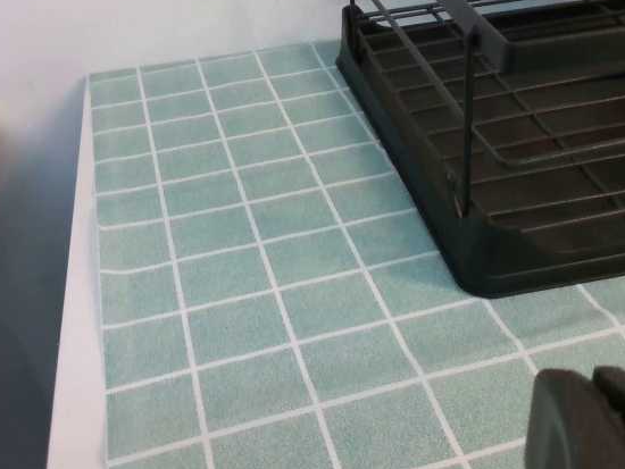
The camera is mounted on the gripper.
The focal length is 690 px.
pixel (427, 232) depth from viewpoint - 45 centimeters
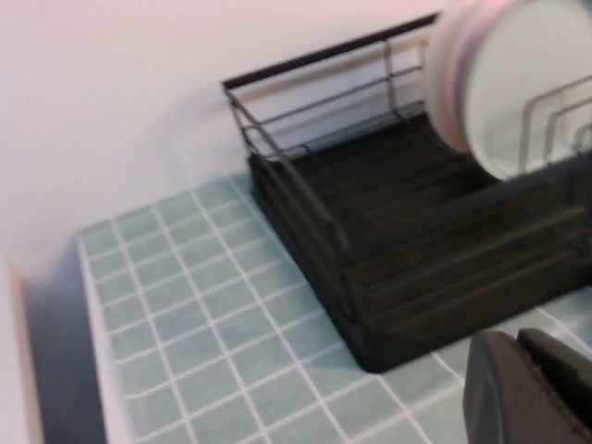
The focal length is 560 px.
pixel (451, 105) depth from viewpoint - 52 centimeters
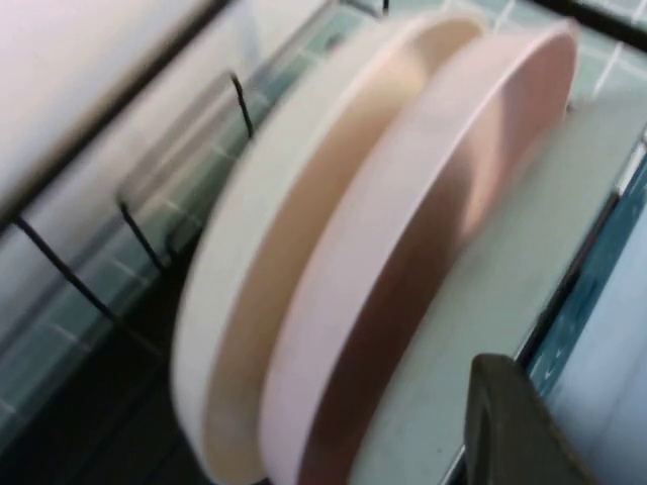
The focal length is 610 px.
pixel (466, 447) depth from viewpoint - 12 centimeters
